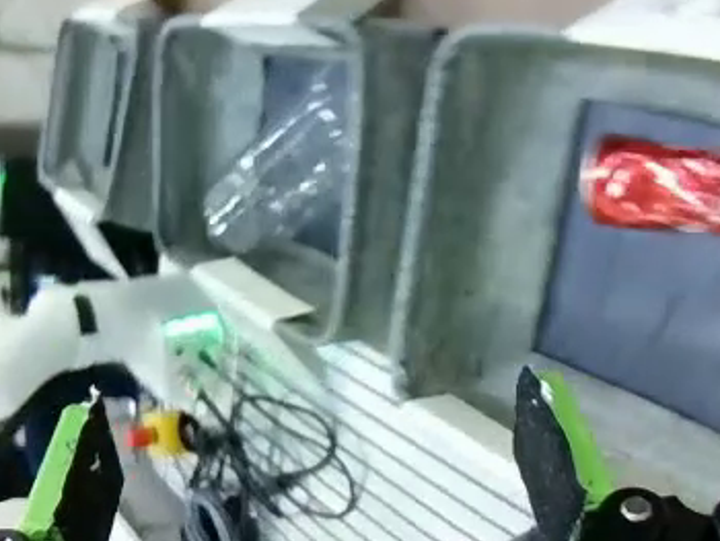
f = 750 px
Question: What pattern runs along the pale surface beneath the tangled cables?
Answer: It has dark parallel lines running along it.

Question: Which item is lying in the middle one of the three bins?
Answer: A clear plastic bottle is lying in the middle bin.

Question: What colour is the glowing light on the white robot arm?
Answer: Green

Question: From where this photo was taken, how far away is the red can at (706, 192), in metres?
Answer: 0.345

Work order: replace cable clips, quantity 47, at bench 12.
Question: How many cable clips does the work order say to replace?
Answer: The work order says to replace 47 cable clips.

